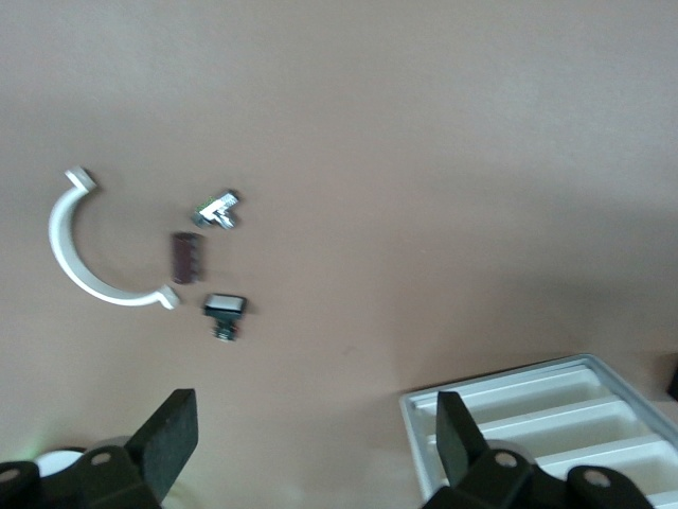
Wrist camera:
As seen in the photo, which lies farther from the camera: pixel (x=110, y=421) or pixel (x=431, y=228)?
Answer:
pixel (x=110, y=421)
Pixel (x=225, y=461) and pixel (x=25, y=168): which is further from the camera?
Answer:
pixel (x=225, y=461)
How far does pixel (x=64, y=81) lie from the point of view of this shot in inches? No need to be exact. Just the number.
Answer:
18
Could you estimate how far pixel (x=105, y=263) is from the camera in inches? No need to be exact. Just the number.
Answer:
21
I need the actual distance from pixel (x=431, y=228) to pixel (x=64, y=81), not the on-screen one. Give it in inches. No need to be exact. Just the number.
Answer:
18
